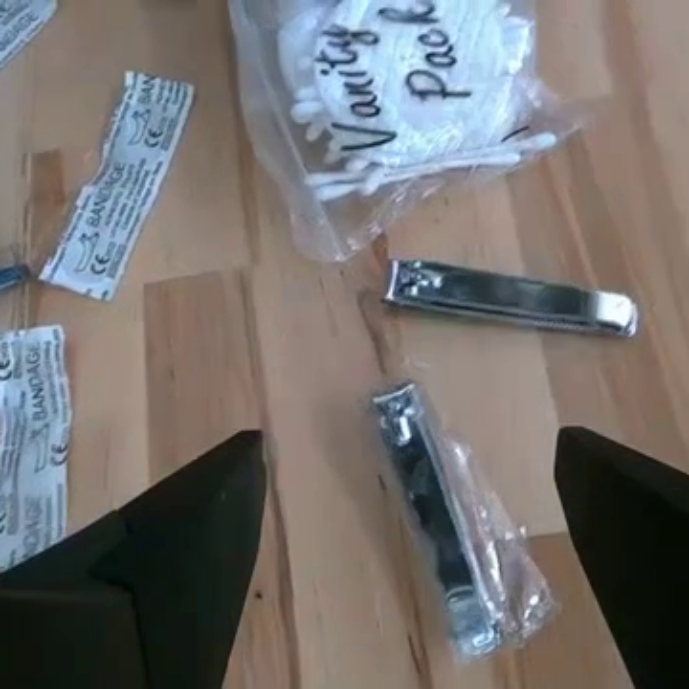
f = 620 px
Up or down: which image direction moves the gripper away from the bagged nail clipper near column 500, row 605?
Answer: up
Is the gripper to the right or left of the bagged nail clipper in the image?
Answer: left
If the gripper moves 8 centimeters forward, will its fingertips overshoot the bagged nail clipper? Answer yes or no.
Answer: Yes
